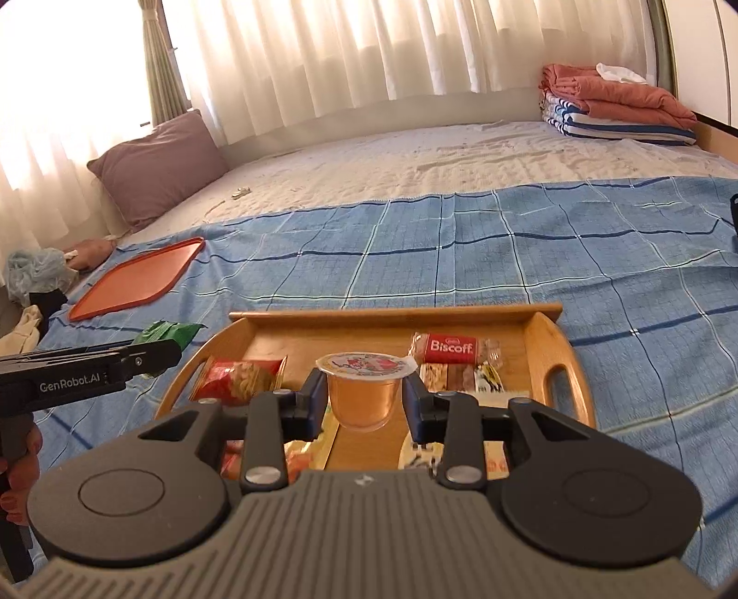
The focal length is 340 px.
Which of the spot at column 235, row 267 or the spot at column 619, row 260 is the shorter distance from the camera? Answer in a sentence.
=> That would be the spot at column 619, row 260.
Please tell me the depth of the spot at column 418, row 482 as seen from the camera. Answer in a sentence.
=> The depth is 5.5 cm.
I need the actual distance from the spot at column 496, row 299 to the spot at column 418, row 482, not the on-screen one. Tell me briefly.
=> ~33.6 cm
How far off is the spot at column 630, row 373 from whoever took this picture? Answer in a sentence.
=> I'd say 22.9 cm.
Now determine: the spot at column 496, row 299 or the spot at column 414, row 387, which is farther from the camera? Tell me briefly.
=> The spot at column 496, row 299, I'd say.
